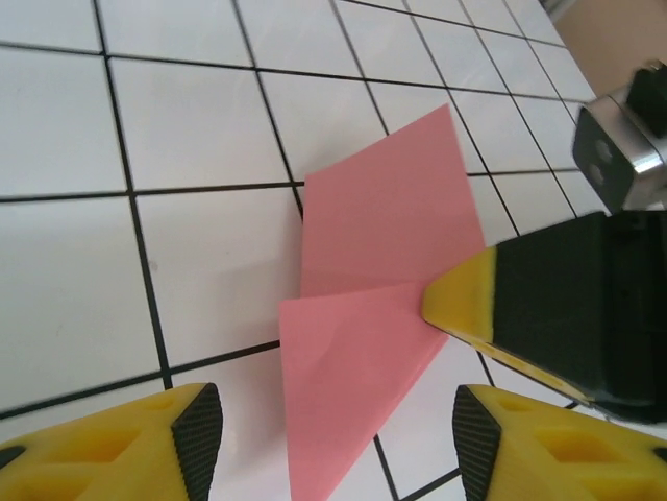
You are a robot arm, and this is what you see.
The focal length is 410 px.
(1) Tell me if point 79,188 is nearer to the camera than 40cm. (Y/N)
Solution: Y
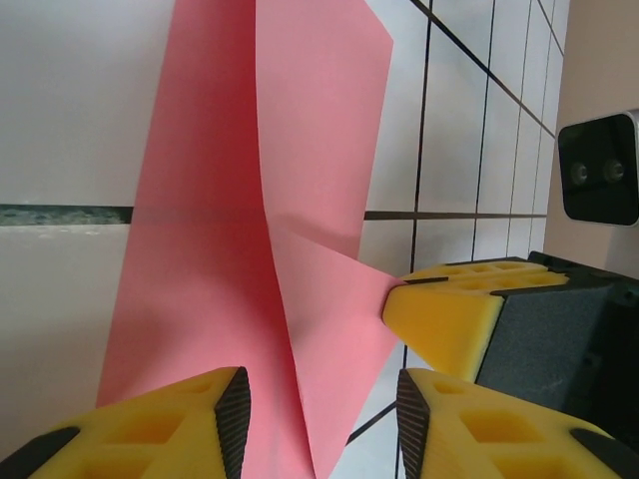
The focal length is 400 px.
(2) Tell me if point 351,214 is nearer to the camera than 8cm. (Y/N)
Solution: N
